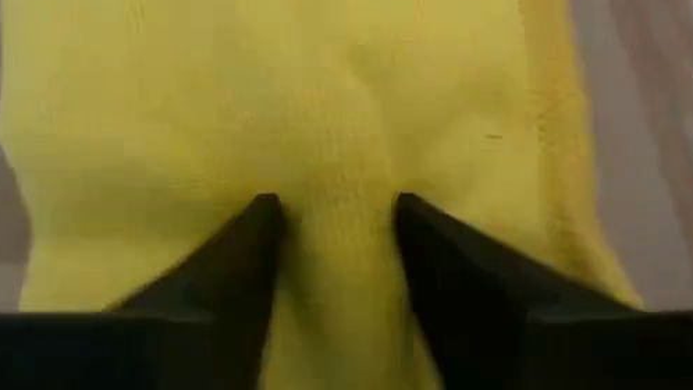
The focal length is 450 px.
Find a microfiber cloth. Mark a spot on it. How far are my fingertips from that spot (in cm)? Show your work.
Where the fingertips would meet: pixel (343, 217), depth ≈ 10.9 cm
Microfiber cloth: pixel (291, 42), depth ≈ 11.5 cm
Forward = object depth - fingertip depth = 11.5 - 10.9 = 0.6 cm
Right of the fingertips ≈ -1.3 cm
Down from the fingertips ≈ -4.4 cm
Total distance = sqrt(forward^2 + right^2 + down^2) = sqrt(0.6^2 + (-1.3)^2 + (-4.4)^2) = 4.6 cm
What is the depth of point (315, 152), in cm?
10.6
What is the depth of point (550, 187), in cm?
11.0
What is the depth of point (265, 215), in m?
0.091
